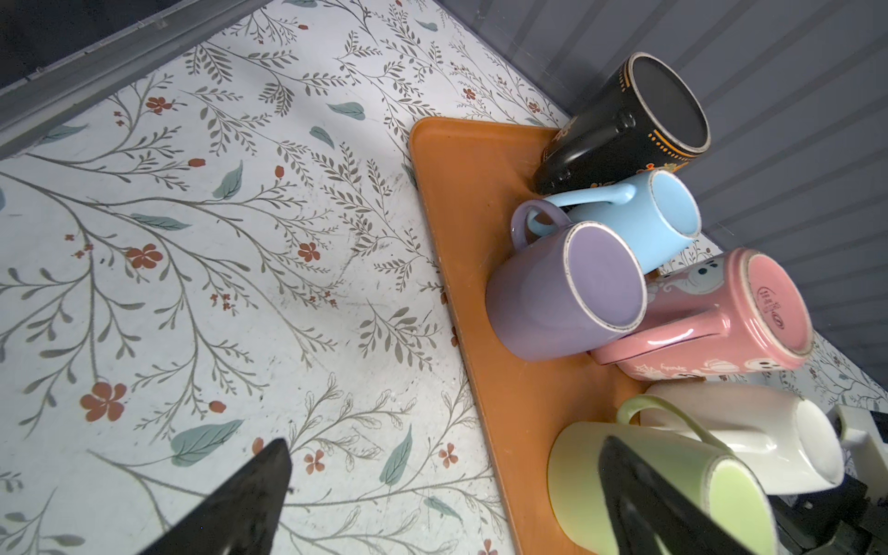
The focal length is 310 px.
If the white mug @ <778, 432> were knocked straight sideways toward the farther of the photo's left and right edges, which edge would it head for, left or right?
left
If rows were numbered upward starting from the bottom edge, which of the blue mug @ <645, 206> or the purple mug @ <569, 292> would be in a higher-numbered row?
the blue mug
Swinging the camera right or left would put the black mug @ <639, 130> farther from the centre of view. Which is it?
left
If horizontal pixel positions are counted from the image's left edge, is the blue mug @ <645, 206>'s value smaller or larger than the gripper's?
larger
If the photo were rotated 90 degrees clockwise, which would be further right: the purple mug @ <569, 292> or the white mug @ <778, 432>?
the purple mug
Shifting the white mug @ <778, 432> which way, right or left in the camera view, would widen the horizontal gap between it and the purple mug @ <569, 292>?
right
